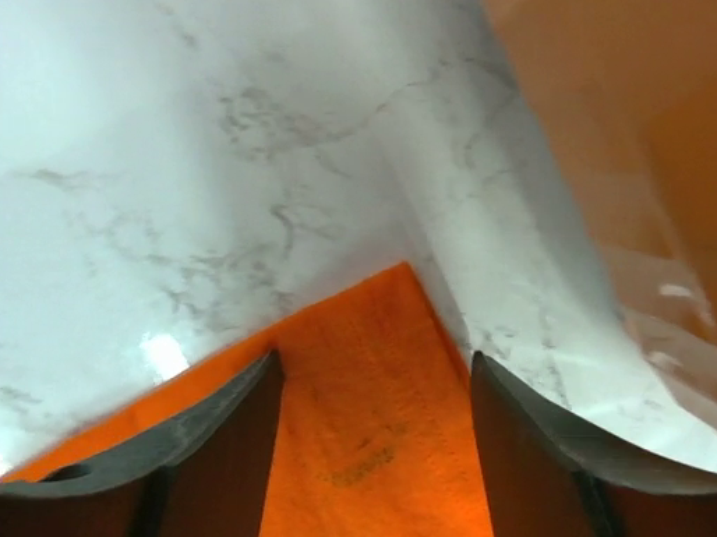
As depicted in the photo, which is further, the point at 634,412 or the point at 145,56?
the point at 634,412

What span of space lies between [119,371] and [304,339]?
0.169 feet

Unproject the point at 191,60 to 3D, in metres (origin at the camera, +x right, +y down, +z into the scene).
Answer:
(-0.041, -0.052, 0.139)

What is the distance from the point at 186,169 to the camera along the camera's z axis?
14.3 centimetres

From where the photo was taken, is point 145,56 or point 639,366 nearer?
point 145,56

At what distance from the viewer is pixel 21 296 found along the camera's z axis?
146mm

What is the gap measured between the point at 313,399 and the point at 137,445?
0.234 feet

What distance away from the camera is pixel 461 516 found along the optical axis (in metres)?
0.162

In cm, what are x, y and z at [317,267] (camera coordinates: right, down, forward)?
(-1.1, 0.0, 14.9)

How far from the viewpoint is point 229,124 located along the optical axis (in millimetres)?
142

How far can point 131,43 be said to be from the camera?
13.8 cm

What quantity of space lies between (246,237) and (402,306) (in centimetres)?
4.6

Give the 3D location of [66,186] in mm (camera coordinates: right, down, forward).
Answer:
(-74, -21, 142)

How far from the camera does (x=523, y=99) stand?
0.477ft

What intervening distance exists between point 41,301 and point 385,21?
11.6 centimetres

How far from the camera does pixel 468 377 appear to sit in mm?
156

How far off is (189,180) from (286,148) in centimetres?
2.7

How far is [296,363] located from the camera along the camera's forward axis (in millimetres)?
153

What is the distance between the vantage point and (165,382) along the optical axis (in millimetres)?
152

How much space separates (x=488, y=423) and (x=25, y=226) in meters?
0.126
